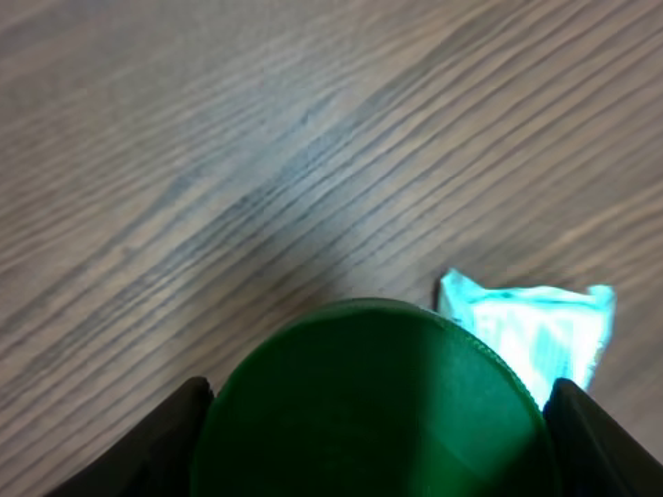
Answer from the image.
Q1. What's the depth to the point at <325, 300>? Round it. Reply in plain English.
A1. About 9 inches.

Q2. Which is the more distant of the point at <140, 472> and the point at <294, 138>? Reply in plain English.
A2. The point at <294, 138>, it's more distant.

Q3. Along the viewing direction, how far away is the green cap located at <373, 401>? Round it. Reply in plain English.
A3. Depth: 3 inches.

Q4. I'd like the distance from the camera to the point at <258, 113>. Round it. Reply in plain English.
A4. 8 inches or so.

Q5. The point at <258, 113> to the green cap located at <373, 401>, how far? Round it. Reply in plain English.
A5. About 7 inches, straight-line.

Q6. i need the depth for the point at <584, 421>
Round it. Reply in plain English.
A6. It's 3 inches away.

